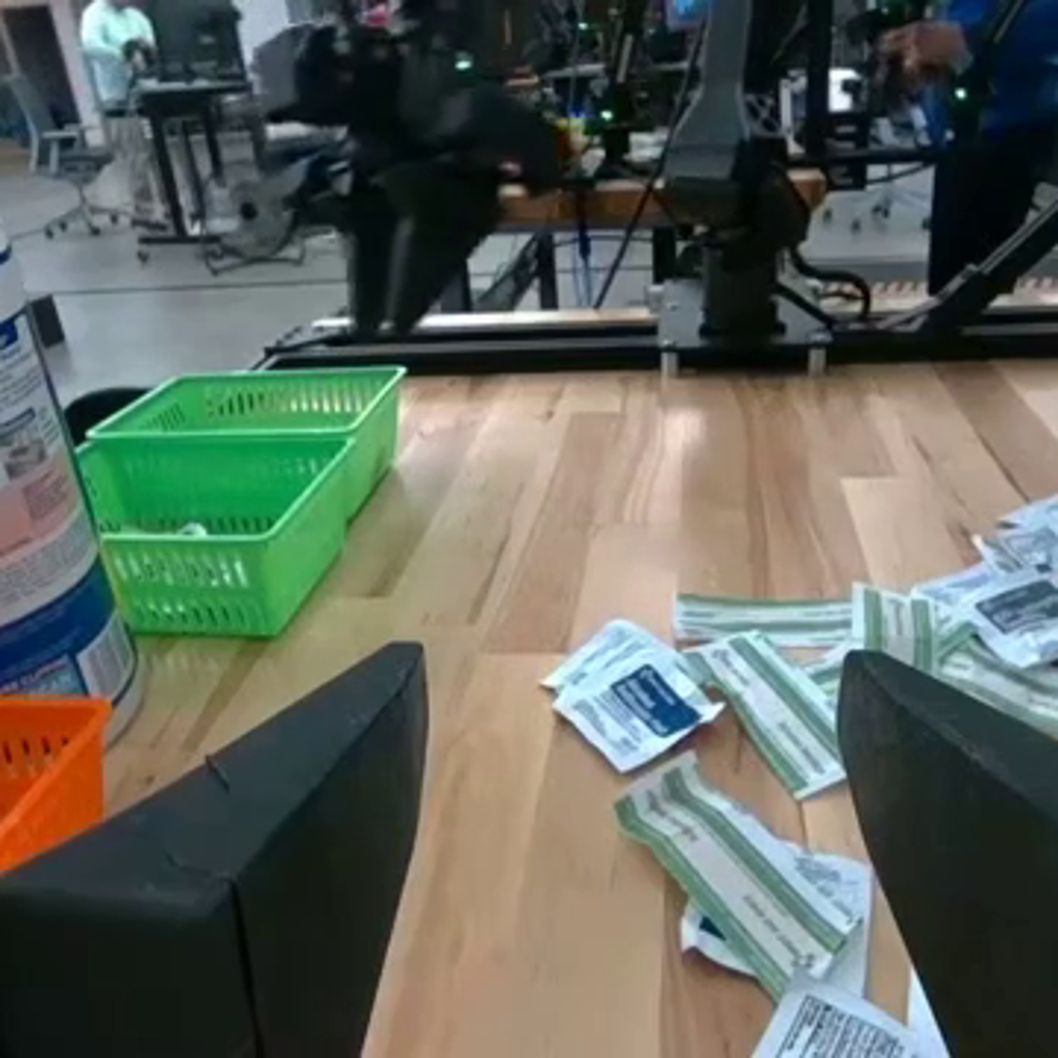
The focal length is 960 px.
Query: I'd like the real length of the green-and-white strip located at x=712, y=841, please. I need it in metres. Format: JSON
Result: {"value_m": 0.086}
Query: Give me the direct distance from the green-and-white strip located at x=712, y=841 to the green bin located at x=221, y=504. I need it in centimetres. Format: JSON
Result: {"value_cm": 34.4}
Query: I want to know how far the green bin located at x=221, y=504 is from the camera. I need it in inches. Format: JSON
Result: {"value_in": 20.7}
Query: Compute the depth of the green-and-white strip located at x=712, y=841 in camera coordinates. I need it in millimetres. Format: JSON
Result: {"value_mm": 303}
